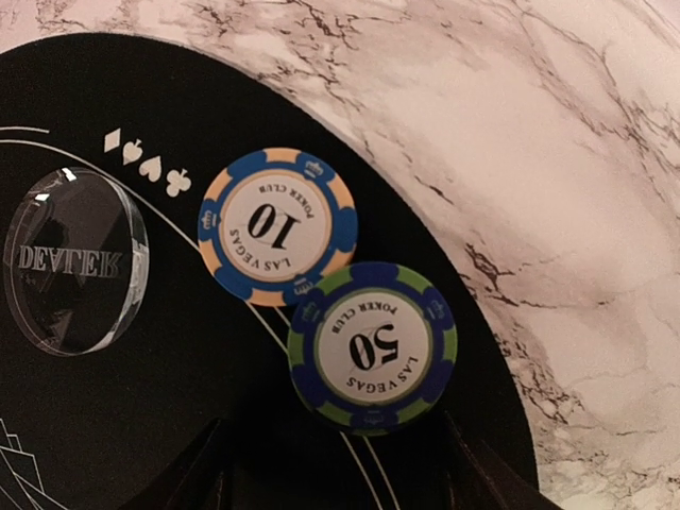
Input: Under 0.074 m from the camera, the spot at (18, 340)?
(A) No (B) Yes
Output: A
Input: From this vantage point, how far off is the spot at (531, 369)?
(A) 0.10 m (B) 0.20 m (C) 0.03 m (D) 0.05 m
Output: A
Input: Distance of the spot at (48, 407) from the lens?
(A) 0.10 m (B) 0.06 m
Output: A
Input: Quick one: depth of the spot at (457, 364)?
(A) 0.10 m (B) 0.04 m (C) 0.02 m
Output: A
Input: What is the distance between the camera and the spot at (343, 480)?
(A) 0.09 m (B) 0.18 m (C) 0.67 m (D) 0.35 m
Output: A
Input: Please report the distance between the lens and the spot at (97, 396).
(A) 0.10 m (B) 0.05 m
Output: A
